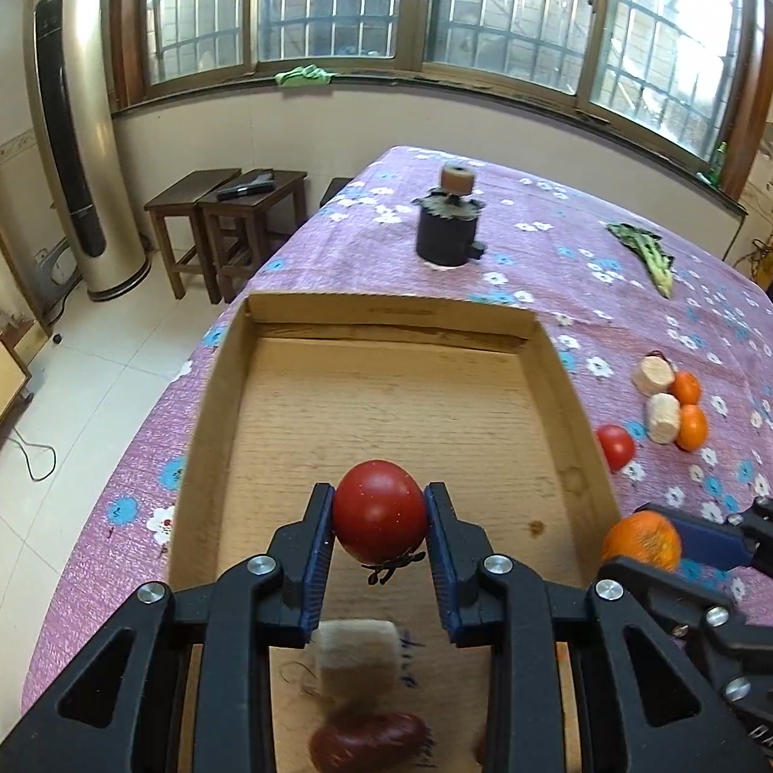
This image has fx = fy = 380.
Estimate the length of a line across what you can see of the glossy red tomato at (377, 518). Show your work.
Actual span: about 2.9 cm
Edge pixels: (340, 543), (421, 491)
Span in the image = sqrt((421 - 340)^2 + (543 - 491)^2) = 96 px
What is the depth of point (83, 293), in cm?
147.3
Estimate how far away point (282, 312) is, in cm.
23.2
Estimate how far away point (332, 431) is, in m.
0.208
